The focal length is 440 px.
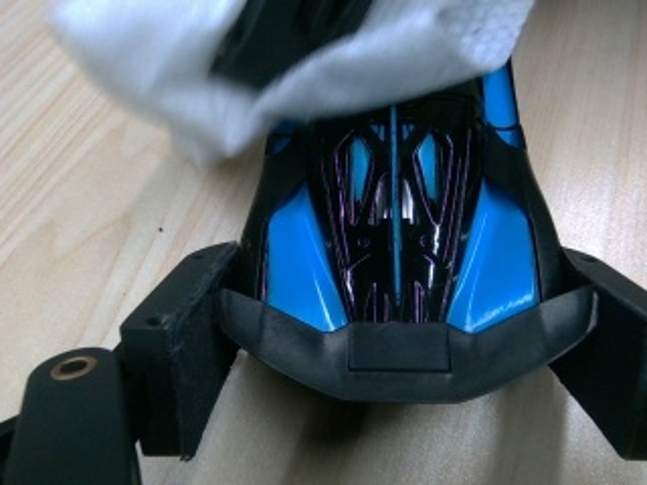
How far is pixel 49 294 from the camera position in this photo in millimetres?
125

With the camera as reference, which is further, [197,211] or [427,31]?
[197,211]

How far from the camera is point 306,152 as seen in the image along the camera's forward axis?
90mm

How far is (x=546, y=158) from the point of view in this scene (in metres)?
0.125

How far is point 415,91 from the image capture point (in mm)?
78

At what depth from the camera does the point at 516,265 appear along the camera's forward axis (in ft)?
0.241

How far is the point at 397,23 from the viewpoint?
3.14 inches

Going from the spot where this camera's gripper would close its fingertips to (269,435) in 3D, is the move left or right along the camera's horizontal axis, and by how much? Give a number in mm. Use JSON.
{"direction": "left", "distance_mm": 28}

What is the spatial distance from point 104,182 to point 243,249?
80mm

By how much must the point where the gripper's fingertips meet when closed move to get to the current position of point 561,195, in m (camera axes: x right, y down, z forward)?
(0.051, -0.021, 0.006)

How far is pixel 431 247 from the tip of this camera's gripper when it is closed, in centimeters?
3.7

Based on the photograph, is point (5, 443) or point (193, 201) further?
point (193, 201)

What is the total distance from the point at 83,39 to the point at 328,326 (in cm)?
6.4

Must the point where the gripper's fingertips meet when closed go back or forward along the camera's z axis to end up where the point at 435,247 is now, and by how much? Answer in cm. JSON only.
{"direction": "back", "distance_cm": 3.6}

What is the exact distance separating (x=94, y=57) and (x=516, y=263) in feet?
0.269

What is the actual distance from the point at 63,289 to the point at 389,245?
0.319 feet

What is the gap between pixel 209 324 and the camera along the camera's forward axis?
7.6 cm

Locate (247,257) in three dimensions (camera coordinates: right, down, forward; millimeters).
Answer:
(-14, 3, 82)

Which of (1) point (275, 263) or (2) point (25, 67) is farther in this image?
(2) point (25, 67)

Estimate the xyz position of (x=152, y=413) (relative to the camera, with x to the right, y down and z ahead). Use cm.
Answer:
(-2.6, 2.6, 6.8)

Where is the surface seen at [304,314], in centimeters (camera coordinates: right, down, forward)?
(-0.3, 1.2, 7.4)

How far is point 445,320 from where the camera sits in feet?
0.234

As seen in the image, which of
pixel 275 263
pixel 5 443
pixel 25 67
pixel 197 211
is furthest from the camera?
pixel 25 67

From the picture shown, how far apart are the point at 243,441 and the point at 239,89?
78 millimetres

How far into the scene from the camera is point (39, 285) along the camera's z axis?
126 mm

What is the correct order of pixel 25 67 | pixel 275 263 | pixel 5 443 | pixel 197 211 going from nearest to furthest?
pixel 5 443, pixel 275 263, pixel 197 211, pixel 25 67
